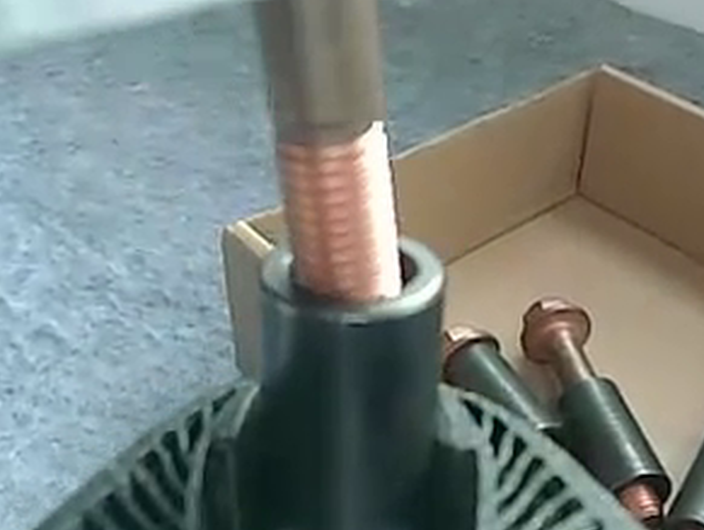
**Which one is closer to the lens, the short black sleeve seen at (347, 417) or the spot at pixel (83, 327), in this image?
[A] the spot at pixel (83, 327)
[B] the short black sleeve seen at (347, 417)**
B

**Estimate, in the real 3D scene, the distance from the spot at pixel (83, 327) to the short black sleeve seen at (347, 417).
[A] 24 centimetres
[B] 13 centimetres
[C] 46 centimetres**
A

**What's the camera depth reading for the spot at pixel (66, 192)?
[A] 39 centimetres
[B] 77 centimetres**
A

**Which object, the spot at pixel (279, 439) or the spot at pixel (608, 187), has more distance to the camera?
[A] the spot at pixel (608, 187)
[B] the spot at pixel (279, 439)**
A

**Depth estimate for the spot at pixel (395, 494), please.
[A] 5 centimetres
[B] 3 centimetres
[C] 7 centimetres
[D] 11 centimetres**
D

**Which of these is closer to the viewer: the spot at pixel (197, 262) or the spot at pixel (1, 136)?
[A] the spot at pixel (197, 262)
[B] the spot at pixel (1, 136)**
A

